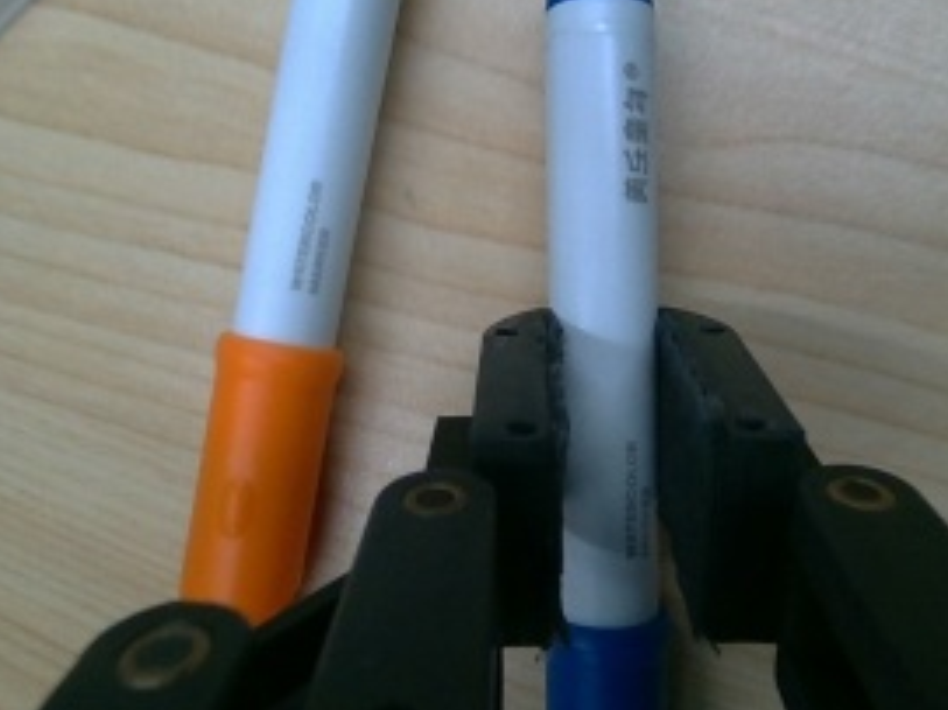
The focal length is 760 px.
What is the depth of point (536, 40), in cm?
11.5
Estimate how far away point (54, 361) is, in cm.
12.2
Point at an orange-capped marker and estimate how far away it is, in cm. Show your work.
Pixel: (309, 162)
Edges: (247, 246), (347, 262)
Size in pixels = √((347 − 247)² + (262 − 246)²) = 101 px
Physical size ≈ 1.4 cm
Depth = focal length × physical size / size in pixels = 760 × 1.4 / 101 = 10.5 cm
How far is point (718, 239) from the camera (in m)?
0.112
